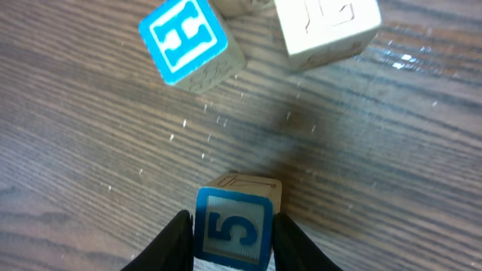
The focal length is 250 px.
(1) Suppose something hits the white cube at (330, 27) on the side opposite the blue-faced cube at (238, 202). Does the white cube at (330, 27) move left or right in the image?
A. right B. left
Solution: B
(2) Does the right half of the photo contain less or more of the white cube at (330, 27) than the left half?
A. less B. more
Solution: B
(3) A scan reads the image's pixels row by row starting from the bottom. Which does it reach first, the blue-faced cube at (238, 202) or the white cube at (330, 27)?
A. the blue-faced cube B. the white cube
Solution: A
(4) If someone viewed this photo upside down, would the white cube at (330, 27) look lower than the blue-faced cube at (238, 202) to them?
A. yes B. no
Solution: A
